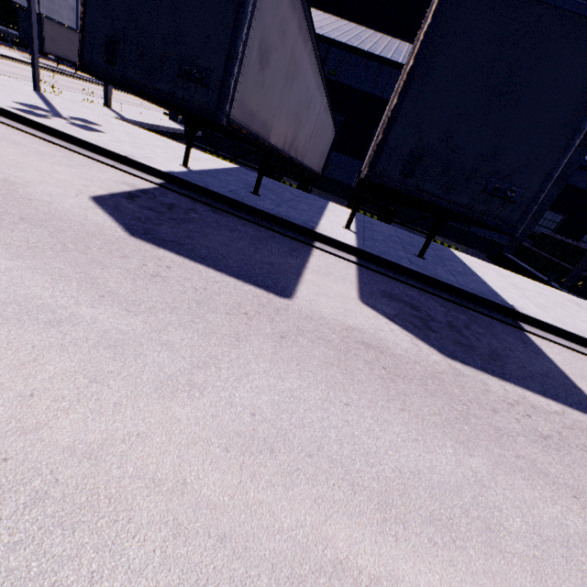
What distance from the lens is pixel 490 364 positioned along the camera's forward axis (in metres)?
4.56

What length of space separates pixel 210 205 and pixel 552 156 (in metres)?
6.25

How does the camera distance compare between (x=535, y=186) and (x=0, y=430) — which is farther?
(x=535, y=186)

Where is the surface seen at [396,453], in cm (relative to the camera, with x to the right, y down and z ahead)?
(89, 138, 253)

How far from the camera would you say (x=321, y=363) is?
128 inches

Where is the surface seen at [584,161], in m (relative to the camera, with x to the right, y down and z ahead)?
(16.60, -7.50, 16.73)

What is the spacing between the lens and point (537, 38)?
3.82 meters

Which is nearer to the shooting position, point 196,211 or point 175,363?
point 175,363

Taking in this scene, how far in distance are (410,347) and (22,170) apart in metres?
7.14

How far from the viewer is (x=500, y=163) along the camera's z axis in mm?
4328

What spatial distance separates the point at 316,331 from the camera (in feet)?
12.4

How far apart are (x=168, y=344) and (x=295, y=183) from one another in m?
21.3

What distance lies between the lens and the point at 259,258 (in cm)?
521

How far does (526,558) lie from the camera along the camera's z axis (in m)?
2.11

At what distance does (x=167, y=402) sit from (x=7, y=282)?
203 cm

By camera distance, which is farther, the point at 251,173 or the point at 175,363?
the point at 251,173

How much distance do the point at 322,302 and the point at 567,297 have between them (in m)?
11.1

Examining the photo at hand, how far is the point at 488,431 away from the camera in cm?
317

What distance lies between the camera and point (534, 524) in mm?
2367

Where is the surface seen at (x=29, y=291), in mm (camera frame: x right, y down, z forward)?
(-2481, -22, 2762)

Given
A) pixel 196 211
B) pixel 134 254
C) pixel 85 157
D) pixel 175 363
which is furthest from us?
pixel 85 157

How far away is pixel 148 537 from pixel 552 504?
3.29 m

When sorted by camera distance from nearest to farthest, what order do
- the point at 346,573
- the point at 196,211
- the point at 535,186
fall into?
1. the point at 346,573
2. the point at 535,186
3. the point at 196,211
